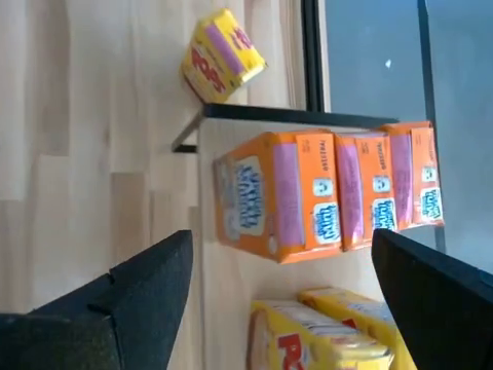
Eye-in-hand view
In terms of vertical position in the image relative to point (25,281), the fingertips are further up.
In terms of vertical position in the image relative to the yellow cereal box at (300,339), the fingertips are further up.
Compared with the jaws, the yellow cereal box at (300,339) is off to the right.
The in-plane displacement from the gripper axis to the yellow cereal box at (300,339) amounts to 20 millimetres to the right and 120 millimetres down.
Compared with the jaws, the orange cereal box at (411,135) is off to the right.
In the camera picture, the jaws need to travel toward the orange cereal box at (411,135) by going up.
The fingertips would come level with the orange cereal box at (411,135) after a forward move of 118 millimetres.
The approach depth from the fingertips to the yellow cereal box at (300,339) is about 77 millimetres.
